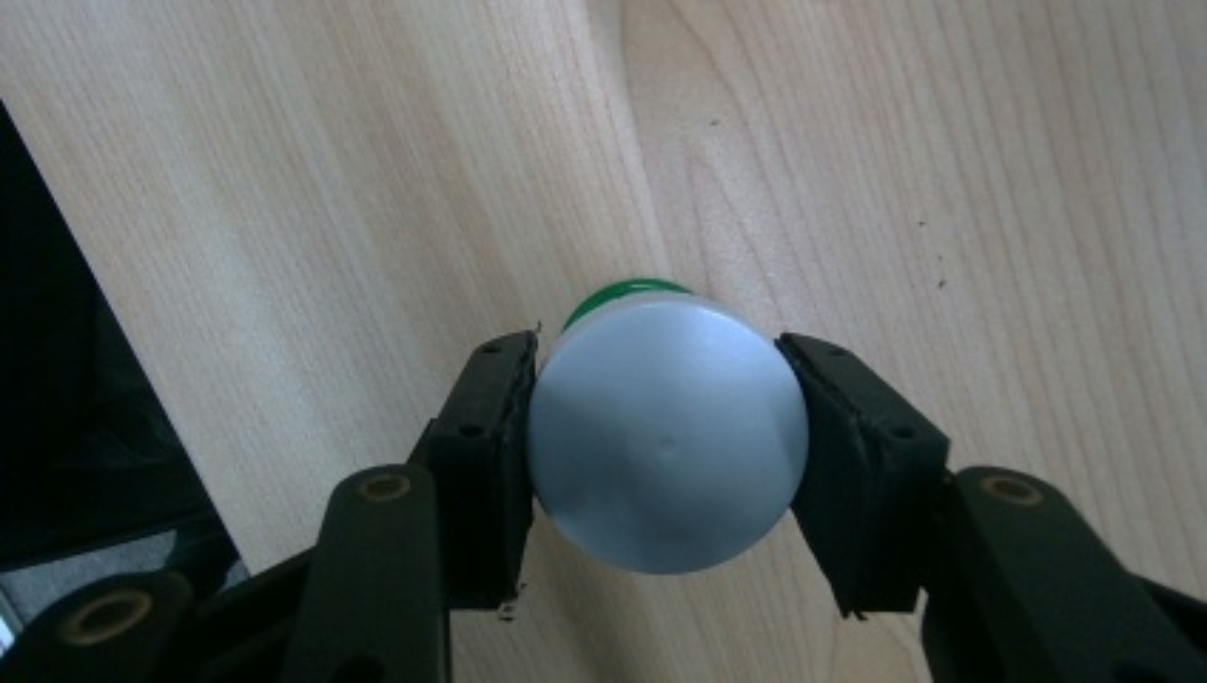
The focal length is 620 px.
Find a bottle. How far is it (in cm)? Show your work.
Pixel: (664, 433)
Edges: (668, 291), (668, 573)
Size in the image = 573 - 291 = 282 px
Real size ≈ 3.9 cm
Distance from the camera = focal length × real size / size in the image = 620 × 3.9 / 282 = 8.6 cm
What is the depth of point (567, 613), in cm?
15.0
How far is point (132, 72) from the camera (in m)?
0.129
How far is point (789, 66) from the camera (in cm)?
12.9
